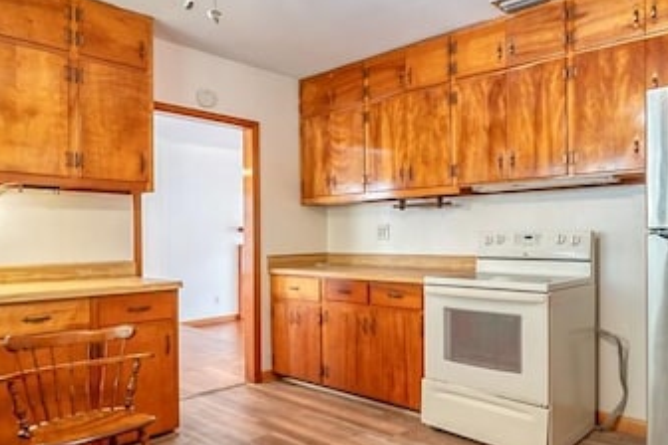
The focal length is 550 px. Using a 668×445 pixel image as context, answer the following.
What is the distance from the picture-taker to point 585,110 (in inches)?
115

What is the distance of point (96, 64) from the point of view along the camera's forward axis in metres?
3.31

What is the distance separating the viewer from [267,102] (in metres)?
4.52

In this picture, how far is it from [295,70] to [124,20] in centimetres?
141

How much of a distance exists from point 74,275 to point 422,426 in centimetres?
225

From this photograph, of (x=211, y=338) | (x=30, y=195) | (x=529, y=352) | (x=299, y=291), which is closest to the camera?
(x=529, y=352)

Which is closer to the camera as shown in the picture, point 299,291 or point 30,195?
point 30,195

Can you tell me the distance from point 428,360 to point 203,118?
235cm

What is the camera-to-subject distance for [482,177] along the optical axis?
339cm

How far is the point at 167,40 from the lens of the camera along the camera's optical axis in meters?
3.91

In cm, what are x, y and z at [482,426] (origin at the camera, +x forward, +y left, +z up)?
(286, -82, -113)

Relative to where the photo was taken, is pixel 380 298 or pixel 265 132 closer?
pixel 380 298

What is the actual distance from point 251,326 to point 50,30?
7.53ft

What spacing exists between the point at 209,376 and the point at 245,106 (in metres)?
2.19

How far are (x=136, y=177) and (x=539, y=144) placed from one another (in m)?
2.35

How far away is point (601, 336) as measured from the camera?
308 centimetres

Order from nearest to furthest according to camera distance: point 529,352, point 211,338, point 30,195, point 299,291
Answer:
point 529,352
point 30,195
point 299,291
point 211,338

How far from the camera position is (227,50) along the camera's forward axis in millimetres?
4084

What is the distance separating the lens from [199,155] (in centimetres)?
767

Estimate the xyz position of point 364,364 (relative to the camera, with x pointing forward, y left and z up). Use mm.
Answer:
(3690, -224, -984)

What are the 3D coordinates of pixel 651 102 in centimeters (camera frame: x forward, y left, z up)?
(206, -122, 46)

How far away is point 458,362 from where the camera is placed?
3.05 m

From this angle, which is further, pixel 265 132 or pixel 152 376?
pixel 265 132
